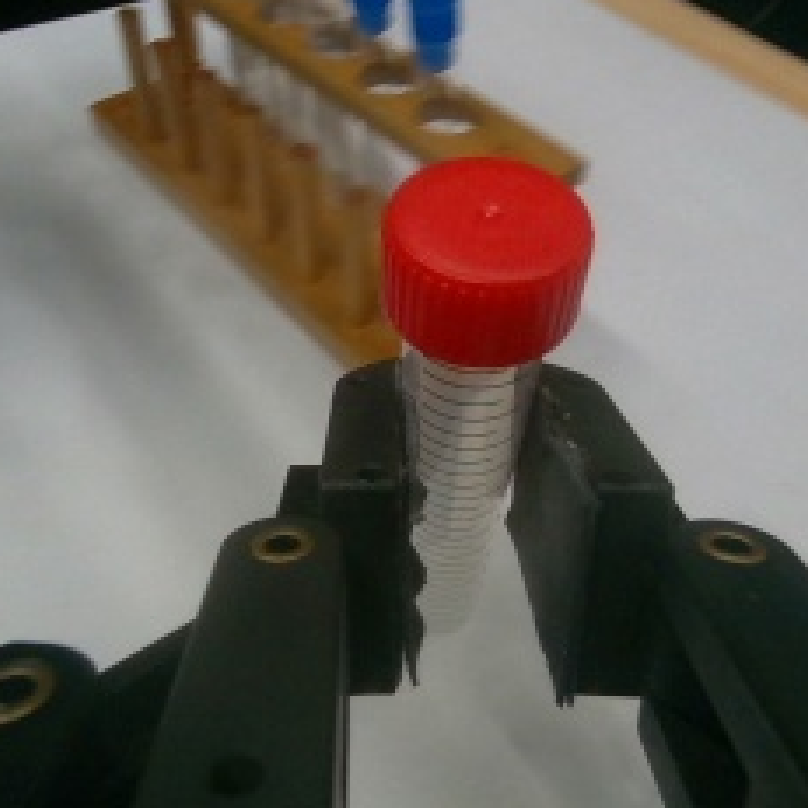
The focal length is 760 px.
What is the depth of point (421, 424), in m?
0.08
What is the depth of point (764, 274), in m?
0.34
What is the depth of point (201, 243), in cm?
33.3
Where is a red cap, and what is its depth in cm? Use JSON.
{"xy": [487, 232], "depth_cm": 5.9}
